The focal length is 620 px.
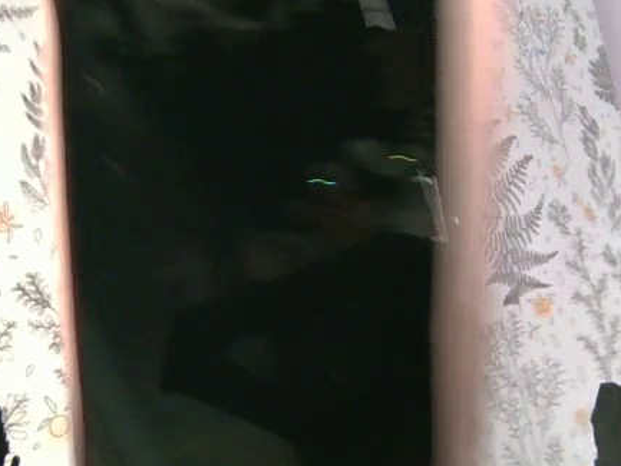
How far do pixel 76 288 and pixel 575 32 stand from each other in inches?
17.79

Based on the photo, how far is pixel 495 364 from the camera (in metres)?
0.40

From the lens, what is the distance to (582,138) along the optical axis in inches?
19.34

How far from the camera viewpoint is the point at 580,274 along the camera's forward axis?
17.92 inches

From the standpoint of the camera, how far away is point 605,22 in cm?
54.4

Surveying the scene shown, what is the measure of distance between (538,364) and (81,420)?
290 mm

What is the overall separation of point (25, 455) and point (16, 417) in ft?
0.05

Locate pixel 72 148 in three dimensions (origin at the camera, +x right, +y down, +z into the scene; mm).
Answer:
(-120, -43, 304)

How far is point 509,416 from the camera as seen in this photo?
39.5 cm

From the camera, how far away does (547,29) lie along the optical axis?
1.642ft

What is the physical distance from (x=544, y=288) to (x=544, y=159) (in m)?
0.10

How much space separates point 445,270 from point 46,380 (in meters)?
0.24

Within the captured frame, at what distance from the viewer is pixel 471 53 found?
45.0 cm

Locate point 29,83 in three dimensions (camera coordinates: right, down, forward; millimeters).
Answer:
(-137, -73, 293)

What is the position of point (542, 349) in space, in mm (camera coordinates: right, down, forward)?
(156, 78, 421)

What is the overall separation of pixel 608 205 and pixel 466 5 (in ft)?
0.63

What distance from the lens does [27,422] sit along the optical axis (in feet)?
0.87

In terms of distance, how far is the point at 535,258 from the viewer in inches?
17.17
